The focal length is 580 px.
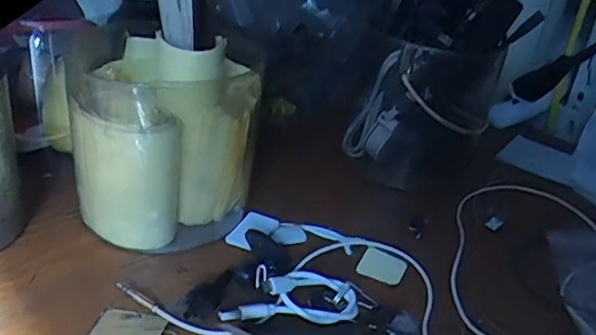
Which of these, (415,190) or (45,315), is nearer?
(45,315)

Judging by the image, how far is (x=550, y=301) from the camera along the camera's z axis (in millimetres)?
383

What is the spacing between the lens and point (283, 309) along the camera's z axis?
34.8 cm

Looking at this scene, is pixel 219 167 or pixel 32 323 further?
pixel 219 167

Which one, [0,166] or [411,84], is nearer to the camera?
[0,166]

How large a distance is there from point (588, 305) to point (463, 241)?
0.302 ft

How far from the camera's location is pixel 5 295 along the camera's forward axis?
0.34m

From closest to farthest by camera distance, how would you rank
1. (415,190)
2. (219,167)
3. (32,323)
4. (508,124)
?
(32,323)
(219,167)
(415,190)
(508,124)

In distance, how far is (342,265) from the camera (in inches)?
15.90

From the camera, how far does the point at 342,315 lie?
35.3 centimetres

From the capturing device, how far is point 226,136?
1.285 feet

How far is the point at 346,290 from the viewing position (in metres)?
0.37

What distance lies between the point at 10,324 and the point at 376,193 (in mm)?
291

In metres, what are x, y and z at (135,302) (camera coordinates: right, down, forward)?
(-0.096, 0.080, 0.341)

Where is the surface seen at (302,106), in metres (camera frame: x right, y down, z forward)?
(0.005, -0.059, 0.549)

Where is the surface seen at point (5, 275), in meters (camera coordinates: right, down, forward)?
(-0.181, 0.067, 0.357)

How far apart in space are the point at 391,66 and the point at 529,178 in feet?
0.57

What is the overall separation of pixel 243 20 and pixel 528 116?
1.054 feet

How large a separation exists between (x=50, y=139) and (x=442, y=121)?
30.9cm

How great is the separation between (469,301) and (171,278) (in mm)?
195

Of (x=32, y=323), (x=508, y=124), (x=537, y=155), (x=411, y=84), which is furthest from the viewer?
(x=508, y=124)

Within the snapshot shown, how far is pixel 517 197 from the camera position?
19.04 inches

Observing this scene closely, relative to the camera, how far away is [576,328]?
1.168 ft
